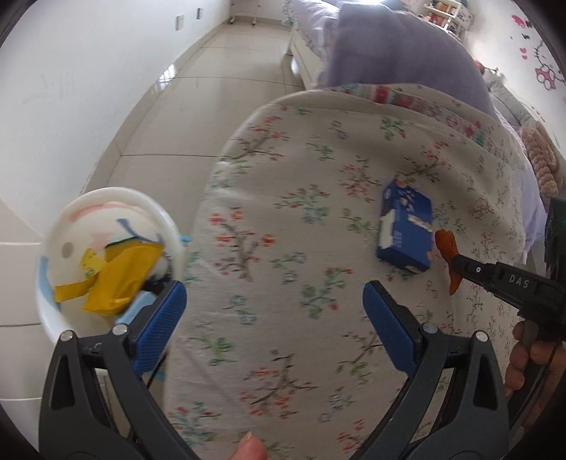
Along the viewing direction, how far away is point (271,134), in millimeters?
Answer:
220 millimeters.
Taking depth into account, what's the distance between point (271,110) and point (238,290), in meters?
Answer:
0.189 meters.
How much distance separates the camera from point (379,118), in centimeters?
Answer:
19.7 centimeters.
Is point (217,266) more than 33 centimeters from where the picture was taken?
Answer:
No.
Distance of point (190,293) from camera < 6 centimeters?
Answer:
No.
